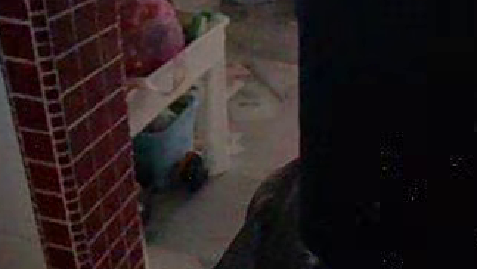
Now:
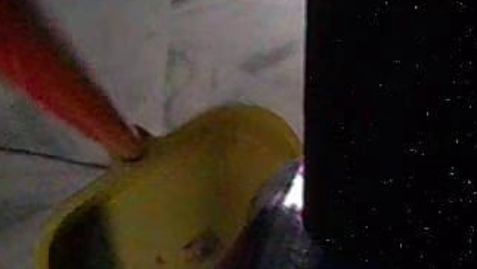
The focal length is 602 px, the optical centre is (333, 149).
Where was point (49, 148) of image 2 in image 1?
out of view
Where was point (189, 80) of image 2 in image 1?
hidden
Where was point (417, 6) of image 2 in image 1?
moved
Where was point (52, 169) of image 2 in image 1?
out of view
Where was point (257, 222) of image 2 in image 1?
on the gripper
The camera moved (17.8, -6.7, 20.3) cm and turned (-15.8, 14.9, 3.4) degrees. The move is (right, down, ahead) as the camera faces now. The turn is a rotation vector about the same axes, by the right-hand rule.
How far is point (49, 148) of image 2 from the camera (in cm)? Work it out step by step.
In image 1: out of view, so can't triangulate
Depth ≈ 99.9 cm
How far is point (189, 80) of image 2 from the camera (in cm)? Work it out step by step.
In image 1: hidden, so can't triangulate
Depth ≈ 117.2 cm
